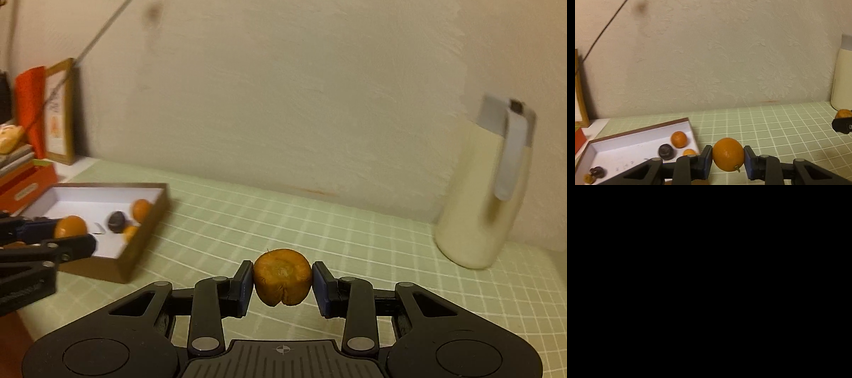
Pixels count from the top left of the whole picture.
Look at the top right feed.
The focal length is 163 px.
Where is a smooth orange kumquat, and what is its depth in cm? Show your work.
Position in the image: (728, 154)
Edge pixels: (728, 137), (728, 172)
Size in pixels = 172 - 137 = 35 px
Real size: about 3.2 cm
Depth = focal length * real size / size in pixels = 163 * 3.2 / 35 = 14.9 cm
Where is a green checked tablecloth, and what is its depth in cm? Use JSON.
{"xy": [776, 128], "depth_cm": 43.8}
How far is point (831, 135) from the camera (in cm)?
37.7
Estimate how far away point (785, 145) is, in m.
0.369
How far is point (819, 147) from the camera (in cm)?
34.4
